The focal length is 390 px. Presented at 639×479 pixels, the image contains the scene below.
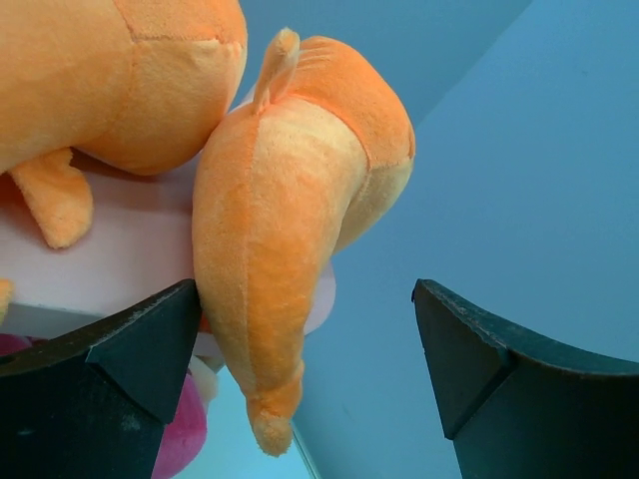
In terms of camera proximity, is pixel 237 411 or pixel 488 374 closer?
pixel 488 374

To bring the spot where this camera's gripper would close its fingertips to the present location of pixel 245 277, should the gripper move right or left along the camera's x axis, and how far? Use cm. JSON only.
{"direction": "left", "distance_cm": 1.9}

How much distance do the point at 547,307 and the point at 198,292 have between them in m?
0.446

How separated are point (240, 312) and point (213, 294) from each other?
0.013 meters

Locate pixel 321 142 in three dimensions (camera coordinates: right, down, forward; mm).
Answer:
(0, -40, 151)

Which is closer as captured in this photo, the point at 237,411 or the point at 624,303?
the point at 624,303

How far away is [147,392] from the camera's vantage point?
10.5cm

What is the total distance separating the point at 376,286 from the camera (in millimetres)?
600

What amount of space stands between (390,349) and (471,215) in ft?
0.734

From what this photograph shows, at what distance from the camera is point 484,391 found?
0.290 feet

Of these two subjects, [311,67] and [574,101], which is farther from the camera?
[574,101]

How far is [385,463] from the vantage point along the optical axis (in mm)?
555

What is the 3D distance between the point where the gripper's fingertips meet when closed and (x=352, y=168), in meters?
0.057

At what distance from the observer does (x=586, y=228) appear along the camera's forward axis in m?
0.441

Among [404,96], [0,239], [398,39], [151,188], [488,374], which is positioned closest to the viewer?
[488,374]

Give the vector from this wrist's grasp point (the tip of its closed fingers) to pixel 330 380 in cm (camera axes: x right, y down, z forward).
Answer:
(2.0, 20.3, 48.0)

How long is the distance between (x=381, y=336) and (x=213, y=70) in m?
0.498

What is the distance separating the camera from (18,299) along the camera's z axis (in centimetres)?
11.3

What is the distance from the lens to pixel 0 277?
0.111 m

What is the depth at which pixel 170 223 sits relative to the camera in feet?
0.571

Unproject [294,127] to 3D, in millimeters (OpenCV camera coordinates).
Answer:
(-11, -45, 148)

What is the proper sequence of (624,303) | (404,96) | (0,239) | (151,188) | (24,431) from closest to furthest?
(24,431) < (0,239) < (151,188) < (624,303) < (404,96)

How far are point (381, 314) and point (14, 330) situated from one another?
0.510 meters

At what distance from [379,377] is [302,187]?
1.638 ft

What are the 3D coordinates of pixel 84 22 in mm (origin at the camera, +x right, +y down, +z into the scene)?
(-67, -63, 109)

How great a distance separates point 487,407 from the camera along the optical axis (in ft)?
0.285

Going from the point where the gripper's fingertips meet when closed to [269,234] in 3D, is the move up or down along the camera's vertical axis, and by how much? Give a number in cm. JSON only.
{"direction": "up", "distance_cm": 2.0}
